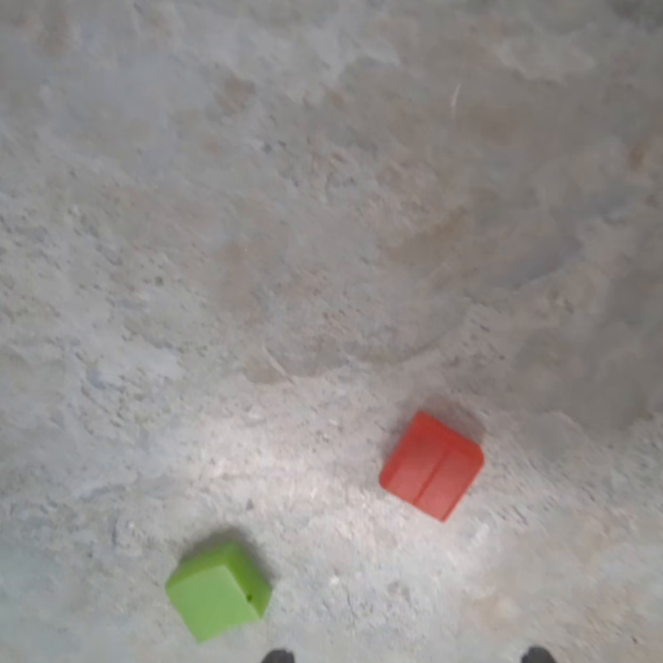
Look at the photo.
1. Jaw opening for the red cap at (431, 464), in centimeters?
Approximately 1.8 cm.
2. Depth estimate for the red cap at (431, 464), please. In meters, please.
The depth is 0.114 m.
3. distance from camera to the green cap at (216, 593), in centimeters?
Looks like 12.7 cm.
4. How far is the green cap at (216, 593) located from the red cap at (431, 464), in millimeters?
I get 59 mm.
